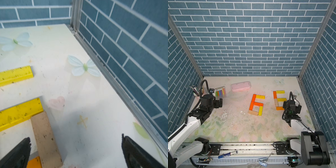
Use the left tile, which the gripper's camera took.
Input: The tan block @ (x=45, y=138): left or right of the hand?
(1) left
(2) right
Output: 1
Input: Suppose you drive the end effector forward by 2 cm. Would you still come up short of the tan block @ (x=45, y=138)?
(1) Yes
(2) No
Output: 1
